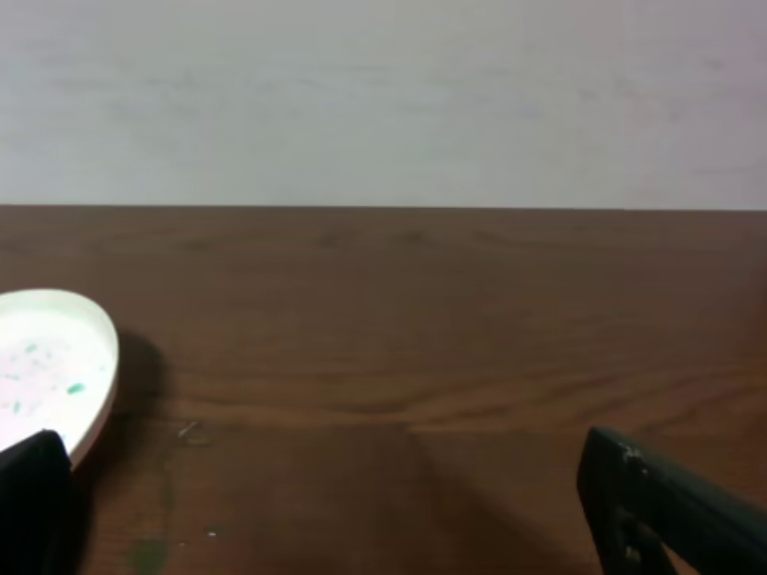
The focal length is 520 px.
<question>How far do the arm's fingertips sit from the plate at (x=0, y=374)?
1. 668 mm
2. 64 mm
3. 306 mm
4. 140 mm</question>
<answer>3.</answer>
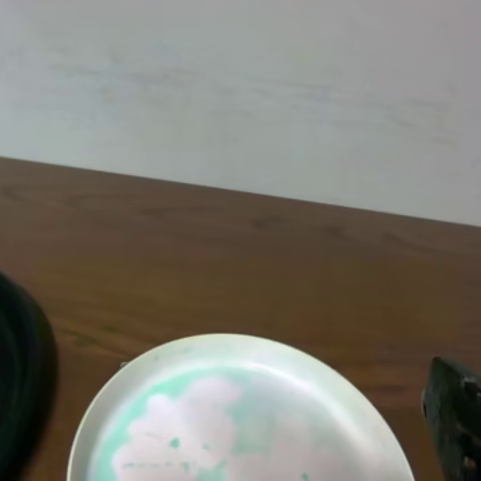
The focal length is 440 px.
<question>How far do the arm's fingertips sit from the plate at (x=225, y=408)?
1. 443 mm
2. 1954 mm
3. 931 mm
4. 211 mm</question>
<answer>4.</answer>
